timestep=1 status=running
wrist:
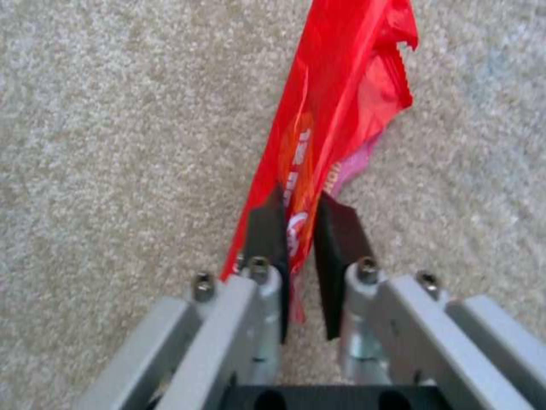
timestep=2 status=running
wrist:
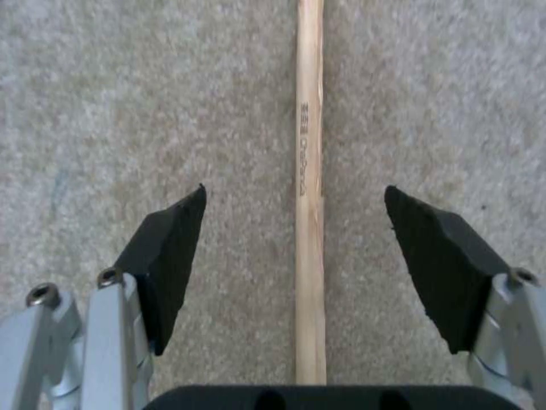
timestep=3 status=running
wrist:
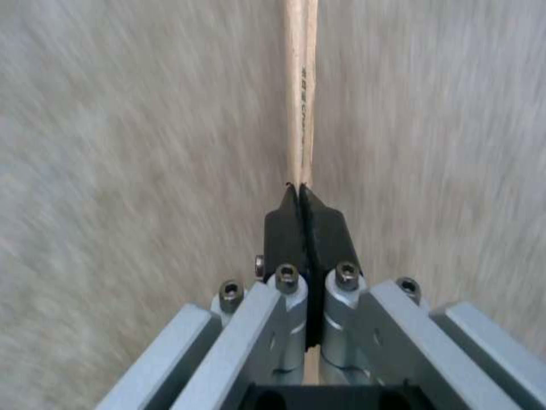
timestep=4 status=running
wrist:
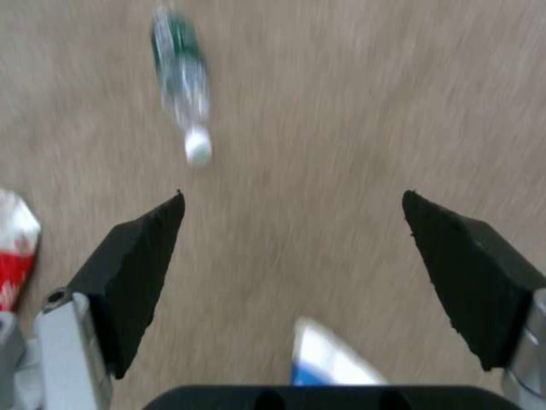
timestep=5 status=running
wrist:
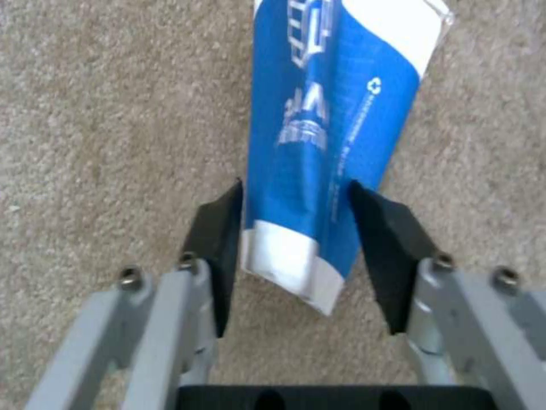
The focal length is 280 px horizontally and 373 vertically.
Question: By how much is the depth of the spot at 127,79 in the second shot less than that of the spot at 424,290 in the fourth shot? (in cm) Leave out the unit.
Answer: 5.3

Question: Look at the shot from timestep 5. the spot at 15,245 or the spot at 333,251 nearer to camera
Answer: spot at 333,251

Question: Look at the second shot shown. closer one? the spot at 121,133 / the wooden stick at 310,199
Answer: wooden stick at 310,199

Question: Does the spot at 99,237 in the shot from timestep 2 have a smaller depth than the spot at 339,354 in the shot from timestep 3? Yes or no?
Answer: no

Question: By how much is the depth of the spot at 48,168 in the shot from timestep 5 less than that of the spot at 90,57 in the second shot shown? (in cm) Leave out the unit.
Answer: 2.9

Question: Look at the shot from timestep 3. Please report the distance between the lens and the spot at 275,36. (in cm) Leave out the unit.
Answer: 18.8

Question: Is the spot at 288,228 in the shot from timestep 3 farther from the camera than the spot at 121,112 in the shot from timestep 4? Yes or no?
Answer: no

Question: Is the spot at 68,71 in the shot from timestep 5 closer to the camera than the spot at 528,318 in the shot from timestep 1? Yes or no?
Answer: no

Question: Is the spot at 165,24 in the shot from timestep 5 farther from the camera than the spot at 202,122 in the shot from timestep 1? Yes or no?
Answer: no

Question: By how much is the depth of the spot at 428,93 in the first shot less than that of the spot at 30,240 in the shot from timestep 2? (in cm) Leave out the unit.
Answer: 5.5

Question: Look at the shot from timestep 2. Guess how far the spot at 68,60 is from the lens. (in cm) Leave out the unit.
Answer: 18.8

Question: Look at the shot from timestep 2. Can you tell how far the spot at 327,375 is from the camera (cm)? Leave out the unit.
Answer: 13.8

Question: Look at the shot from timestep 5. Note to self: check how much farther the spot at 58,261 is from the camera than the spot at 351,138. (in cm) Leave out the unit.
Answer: 2.5

